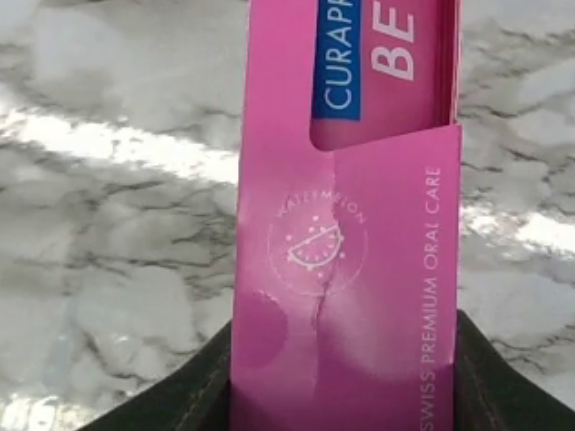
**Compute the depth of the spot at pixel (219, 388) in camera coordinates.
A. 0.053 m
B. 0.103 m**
B

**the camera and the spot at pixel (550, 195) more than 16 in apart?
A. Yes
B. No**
B

